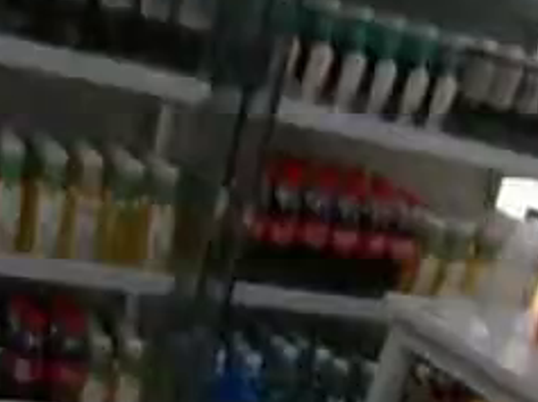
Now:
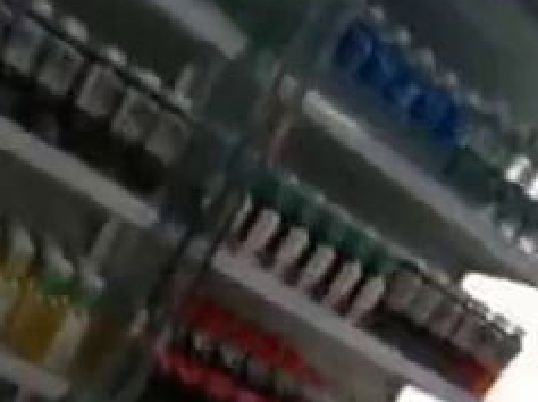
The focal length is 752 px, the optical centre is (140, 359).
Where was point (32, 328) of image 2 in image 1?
[123, 235]
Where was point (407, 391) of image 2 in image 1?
[507, 181]
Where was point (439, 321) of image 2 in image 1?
[524, 99]
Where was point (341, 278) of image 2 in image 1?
[409, 88]
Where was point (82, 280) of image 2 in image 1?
[156, 175]
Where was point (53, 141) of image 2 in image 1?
[88, 49]
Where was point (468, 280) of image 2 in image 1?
out of view
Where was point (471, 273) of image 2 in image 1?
out of view
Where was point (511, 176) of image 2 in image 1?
out of view
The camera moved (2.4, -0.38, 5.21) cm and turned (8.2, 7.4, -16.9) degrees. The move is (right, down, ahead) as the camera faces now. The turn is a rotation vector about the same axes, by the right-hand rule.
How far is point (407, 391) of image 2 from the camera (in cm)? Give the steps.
Match in image 1: (507, 181)
Lens distortion: small
Without the rotation = (507, 181) rotated by (-8.2, -7.4, 16.9) degrees = (408, 389)
Shift in y = 389 - 391 = -2 px, too small to triangulate
Depth ~ 209.0 cm
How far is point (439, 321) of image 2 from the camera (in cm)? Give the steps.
Match in image 1: (524, 99)
Lens distortion: small
Without the rotation = (524, 99) rotated by (-8.2, -7.4, 16.9) degrees = (439, 322)
Shift in y = 322 - 321 = 1 px, too small to triangulate
Depth ~ 166.5 cm
